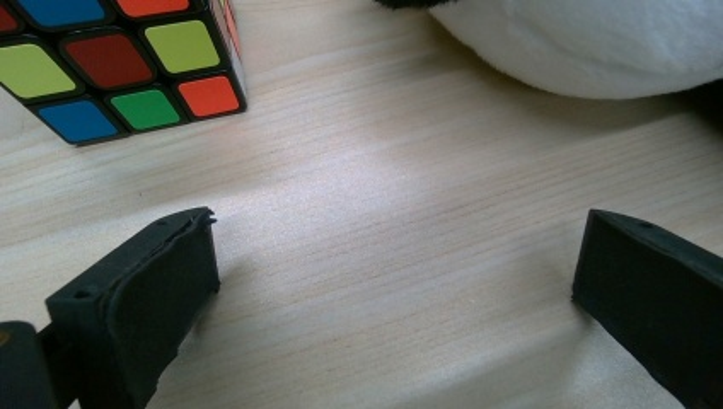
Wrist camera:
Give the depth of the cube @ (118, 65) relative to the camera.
It's 9.7 cm away.
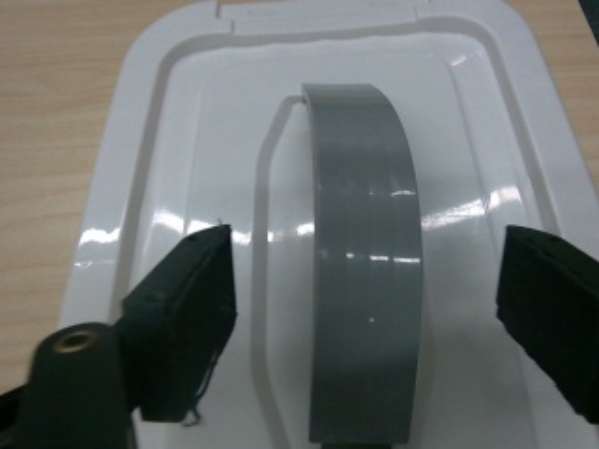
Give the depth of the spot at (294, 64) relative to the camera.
It's 17.0 cm away.
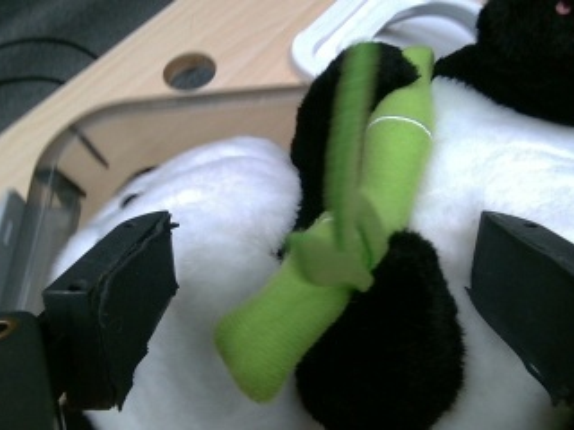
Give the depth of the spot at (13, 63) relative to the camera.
It's 129.1 cm away.
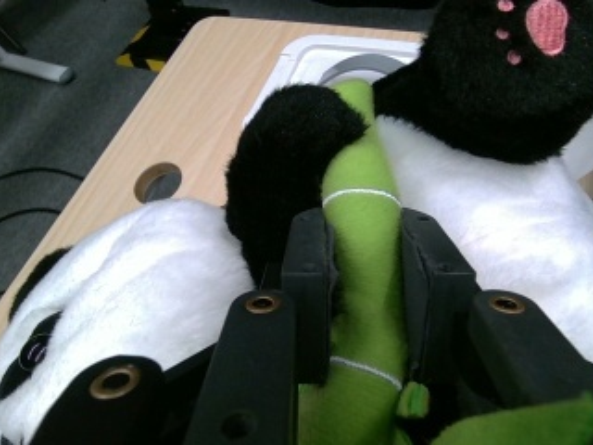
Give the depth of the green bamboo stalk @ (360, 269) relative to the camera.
It's 9.3 cm away.
